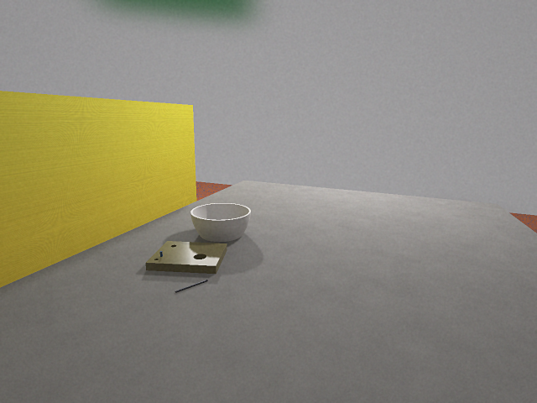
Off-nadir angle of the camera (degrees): 75
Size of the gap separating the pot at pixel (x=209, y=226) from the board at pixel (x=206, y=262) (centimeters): 3.4
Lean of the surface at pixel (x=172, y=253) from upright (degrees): 90
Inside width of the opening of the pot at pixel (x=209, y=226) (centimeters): 14.1
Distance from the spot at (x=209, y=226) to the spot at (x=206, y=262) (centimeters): 13.1
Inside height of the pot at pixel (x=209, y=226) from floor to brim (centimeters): 5.5
